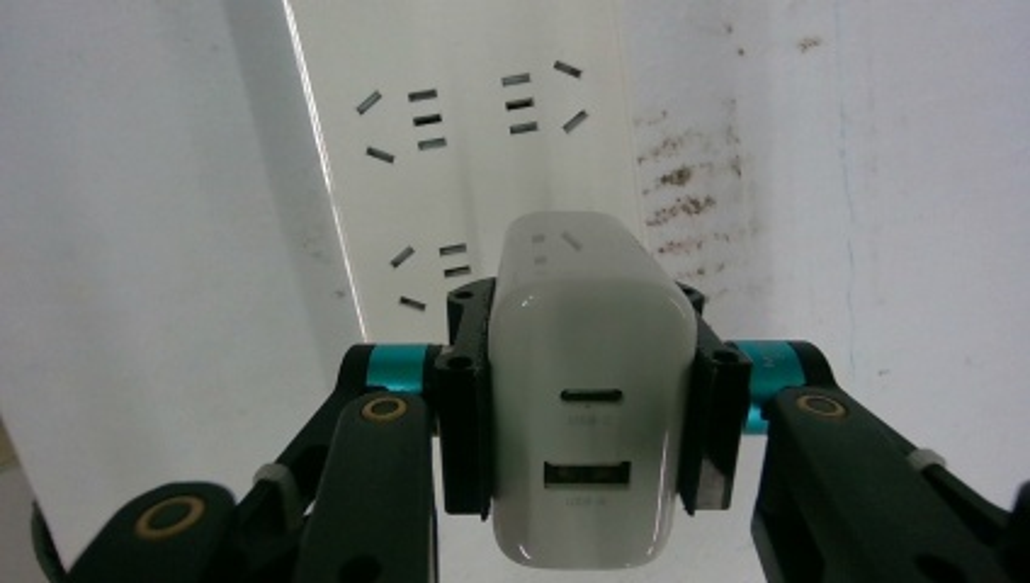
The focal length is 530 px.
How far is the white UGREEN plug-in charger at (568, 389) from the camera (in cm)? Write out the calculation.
Real span ≈ 2.9 cm
Endpoints: (494, 389), (686, 389)
Span in the image = 686 − 494 = 192 px
Distance = focal length × real span / span in the image = 530 × 2.9 / 192 = 8.0 cm
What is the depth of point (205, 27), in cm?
15.8
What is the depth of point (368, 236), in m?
0.147
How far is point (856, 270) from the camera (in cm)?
19.1
